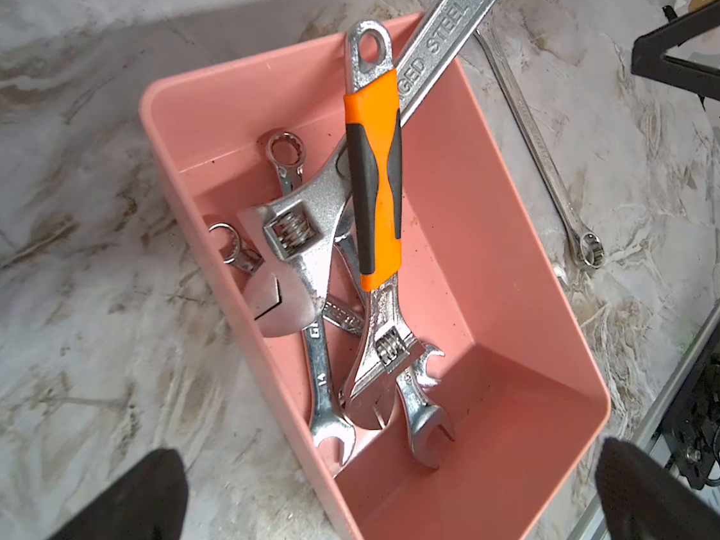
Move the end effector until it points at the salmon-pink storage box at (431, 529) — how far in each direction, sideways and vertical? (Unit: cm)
2 centimeters to the right, 15 centimeters down
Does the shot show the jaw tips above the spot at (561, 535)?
yes
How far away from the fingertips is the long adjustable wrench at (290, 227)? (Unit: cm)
14 centimeters
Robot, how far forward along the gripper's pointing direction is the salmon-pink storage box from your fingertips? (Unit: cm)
7 centimeters
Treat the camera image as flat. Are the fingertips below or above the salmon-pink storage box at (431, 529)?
above
